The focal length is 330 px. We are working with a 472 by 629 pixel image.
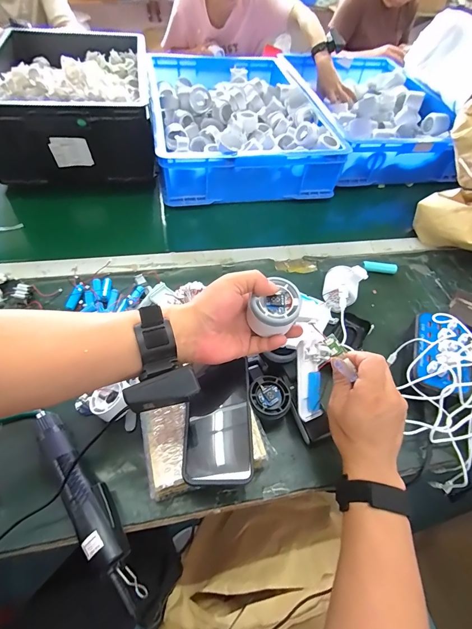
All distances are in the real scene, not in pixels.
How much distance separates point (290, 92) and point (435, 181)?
44.3cm

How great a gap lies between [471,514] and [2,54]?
166.5 cm

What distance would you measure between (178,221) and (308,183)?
0.310 meters

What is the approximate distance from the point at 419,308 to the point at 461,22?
0.945 meters

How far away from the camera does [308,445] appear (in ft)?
1.447

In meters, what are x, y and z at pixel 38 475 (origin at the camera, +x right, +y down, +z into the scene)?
(-0.242, 0.197, 0.399)

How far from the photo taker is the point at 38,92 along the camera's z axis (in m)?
0.638

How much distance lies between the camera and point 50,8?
1.171m

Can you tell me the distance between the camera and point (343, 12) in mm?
1411

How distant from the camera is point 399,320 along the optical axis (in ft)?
1.917

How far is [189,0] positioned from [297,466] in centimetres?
152.7

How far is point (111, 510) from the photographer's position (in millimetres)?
351

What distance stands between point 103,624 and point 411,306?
69.8 cm

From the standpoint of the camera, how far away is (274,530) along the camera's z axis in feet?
2.148

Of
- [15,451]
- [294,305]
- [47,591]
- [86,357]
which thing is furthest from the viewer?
[47,591]

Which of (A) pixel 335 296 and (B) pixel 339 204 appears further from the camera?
(B) pixel 339 204

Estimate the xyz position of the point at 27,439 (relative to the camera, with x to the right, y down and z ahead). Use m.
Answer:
(-0.271, 0.162, 0.423)

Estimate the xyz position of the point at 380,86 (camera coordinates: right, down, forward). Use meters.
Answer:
(0.465, -0.735, 1.049)

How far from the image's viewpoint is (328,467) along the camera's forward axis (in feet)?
1.383

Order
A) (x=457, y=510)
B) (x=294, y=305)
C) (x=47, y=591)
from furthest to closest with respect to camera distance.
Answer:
(x=457, y=510)
(x=47, y=591)
(x=294, y=305)

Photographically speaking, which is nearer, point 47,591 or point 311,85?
point 47,591

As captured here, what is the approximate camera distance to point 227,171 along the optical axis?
0.680 m

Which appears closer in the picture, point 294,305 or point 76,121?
point 294,305
